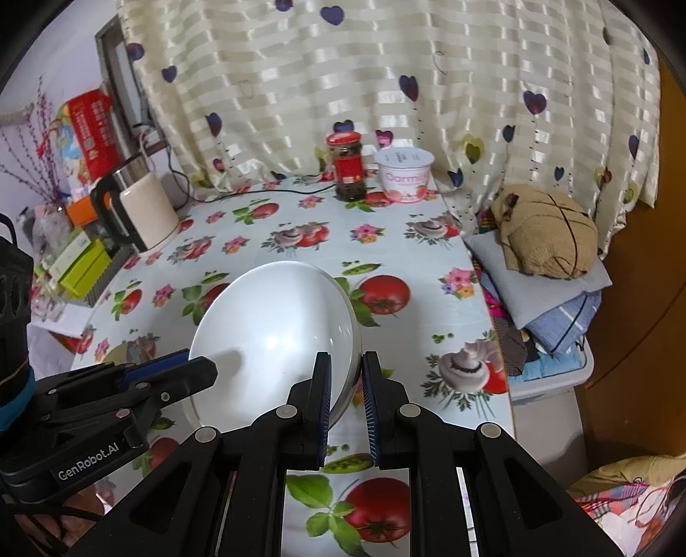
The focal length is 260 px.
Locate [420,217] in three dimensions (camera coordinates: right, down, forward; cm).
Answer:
(14.0, -13.3, 44.5)

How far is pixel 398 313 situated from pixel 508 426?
18.4cm

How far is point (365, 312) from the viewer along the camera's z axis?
32.2cm

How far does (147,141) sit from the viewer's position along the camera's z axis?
21.36 inches

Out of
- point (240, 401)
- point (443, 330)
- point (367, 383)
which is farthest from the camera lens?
point (443, 330)

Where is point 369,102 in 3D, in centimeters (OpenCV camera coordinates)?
(5.8, -40.7, 45.9)

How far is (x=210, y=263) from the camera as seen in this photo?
1.449ft

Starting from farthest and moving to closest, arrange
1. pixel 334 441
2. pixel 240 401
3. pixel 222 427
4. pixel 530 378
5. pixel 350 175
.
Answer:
pixel 530 378
pixel 350 175
pixel 334 441
pixel 240 401
pixel 222 427

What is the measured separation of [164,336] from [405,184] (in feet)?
1.597

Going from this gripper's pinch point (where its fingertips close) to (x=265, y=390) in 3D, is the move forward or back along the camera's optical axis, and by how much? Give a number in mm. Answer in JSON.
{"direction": "forward", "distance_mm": 35}

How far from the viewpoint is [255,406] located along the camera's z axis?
0.155 metres

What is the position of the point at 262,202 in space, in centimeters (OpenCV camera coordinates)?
(-18.6, -20.9, 57.5)

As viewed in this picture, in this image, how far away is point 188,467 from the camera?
5.2 cm

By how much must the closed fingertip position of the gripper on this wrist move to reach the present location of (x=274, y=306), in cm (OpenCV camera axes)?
(-4.7, -2.7, 4.4)

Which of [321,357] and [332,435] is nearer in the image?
[321,357]

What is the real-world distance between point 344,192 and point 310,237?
12.9 cm

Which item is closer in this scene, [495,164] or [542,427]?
[495,164]

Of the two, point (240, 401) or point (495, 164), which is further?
point (495, 164)

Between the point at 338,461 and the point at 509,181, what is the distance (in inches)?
27.89

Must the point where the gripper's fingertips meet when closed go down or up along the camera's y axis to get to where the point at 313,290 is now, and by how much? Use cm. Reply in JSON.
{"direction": "up", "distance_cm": 3.7}

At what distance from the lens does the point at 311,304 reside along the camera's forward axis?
0.541ft

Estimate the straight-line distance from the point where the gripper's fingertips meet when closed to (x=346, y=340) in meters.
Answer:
0.016

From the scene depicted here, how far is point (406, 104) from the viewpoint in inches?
18.22

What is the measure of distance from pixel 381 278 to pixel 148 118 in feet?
2.623

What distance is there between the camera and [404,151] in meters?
0.466

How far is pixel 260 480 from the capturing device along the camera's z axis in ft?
0.165

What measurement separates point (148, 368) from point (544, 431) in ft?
3.754
